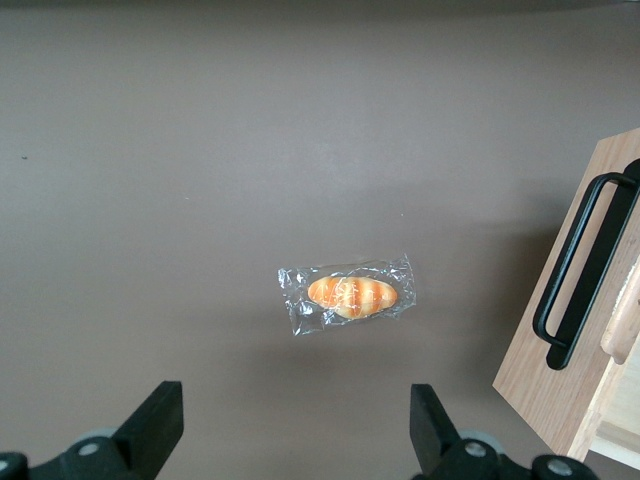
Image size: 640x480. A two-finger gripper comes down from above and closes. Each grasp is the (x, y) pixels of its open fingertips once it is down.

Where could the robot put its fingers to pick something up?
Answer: [[346, 325], [356, 271]]

